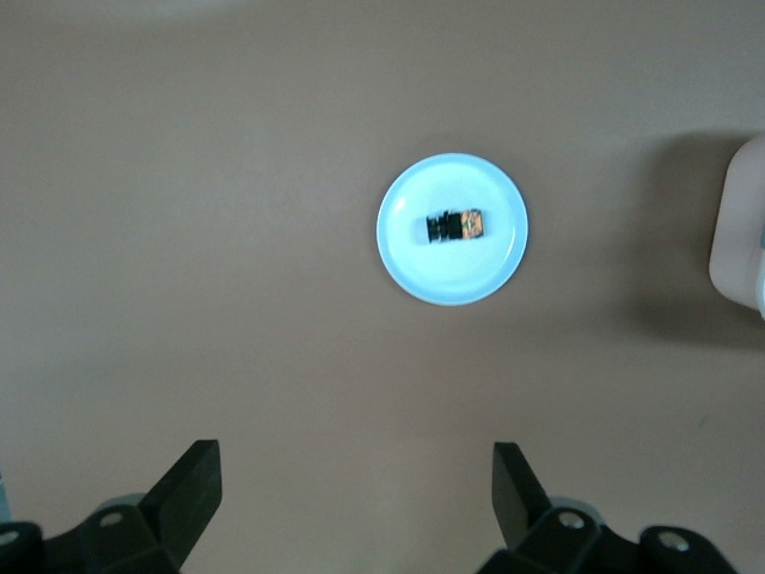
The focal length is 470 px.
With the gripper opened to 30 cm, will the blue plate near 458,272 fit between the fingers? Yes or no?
yes
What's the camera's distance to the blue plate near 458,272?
about 59.4 cm
